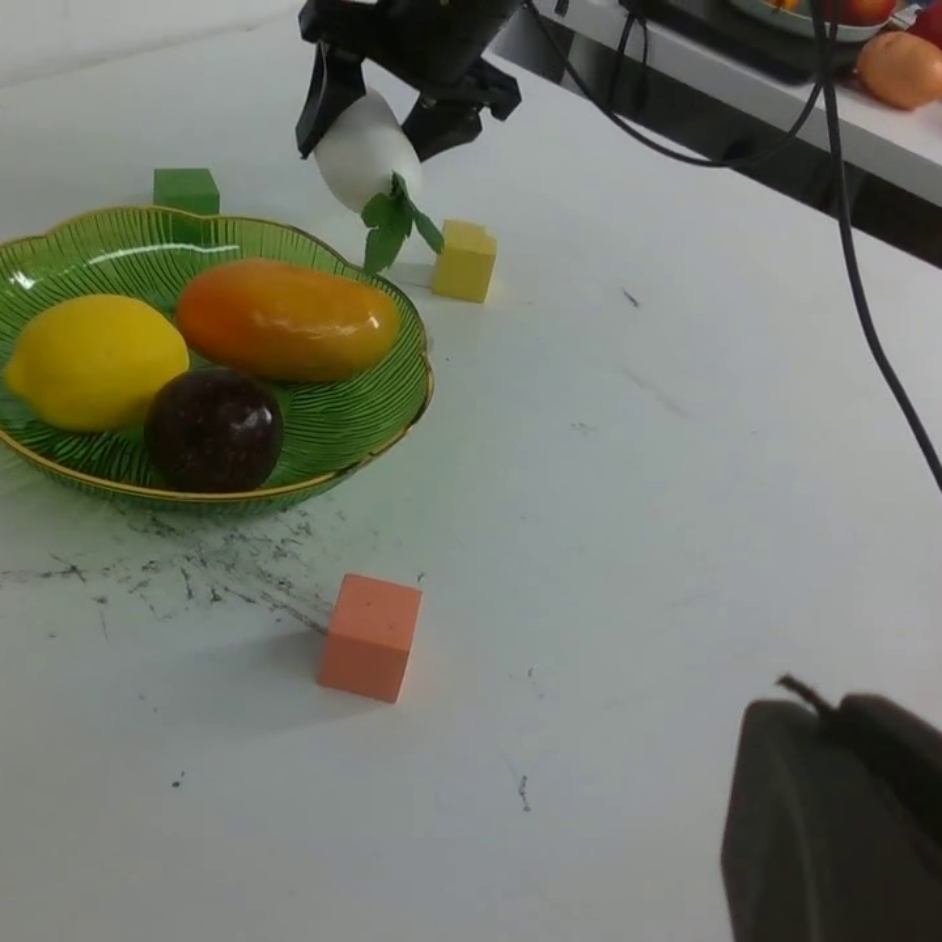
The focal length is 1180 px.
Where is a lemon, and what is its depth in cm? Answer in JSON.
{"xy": [97, 348], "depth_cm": 53.8}
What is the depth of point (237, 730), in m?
0.467
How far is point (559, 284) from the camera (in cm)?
75.0
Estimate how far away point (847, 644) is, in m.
0.547
